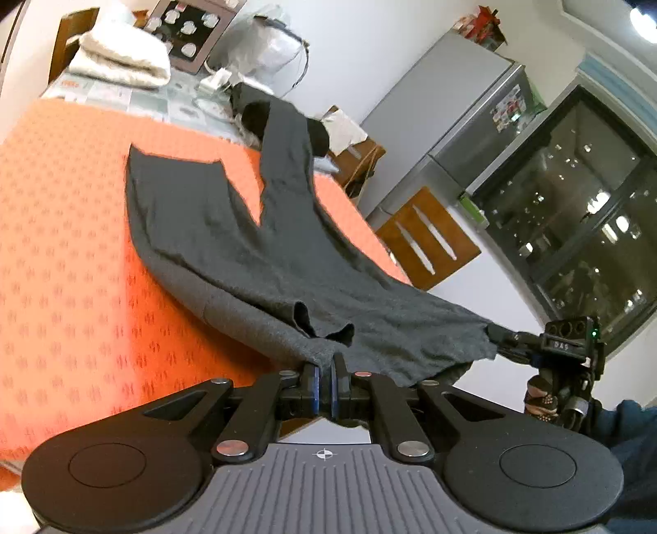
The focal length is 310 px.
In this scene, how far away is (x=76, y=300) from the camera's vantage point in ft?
0.657

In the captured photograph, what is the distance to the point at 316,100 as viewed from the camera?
54.42 inches

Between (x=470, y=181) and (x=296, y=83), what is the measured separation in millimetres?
1256

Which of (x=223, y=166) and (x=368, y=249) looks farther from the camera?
(x=368, y=249)

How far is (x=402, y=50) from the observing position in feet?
4.175

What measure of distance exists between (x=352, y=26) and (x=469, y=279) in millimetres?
1585

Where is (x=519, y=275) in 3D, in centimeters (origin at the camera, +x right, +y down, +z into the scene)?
(116.9, -6.1, 158.5)

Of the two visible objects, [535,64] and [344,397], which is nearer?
[344,397]

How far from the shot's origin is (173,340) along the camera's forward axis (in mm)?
247

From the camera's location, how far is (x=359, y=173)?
1313mm

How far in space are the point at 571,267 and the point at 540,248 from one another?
0.243 meters

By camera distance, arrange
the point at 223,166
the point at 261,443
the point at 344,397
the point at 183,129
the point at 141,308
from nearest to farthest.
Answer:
the point at 261,443 → the point at 344,397 → the point at 141,308 → the point at 223,166 → the point at 183,129

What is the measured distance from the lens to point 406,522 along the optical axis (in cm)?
3.9

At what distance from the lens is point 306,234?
516mm

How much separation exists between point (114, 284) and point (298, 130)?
586 mm

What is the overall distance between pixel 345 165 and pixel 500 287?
3.770ft

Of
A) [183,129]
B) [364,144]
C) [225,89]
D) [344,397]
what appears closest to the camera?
[344,397]

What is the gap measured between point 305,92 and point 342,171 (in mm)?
466

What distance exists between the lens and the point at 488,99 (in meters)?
1.123

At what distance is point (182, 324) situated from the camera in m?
0.264

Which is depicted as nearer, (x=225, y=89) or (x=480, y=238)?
(x=225, y=89)

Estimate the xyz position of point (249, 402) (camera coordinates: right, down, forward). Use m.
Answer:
(-0.021, 0.033, 0.081)

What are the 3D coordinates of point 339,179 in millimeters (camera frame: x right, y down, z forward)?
(66, -485, 1362)
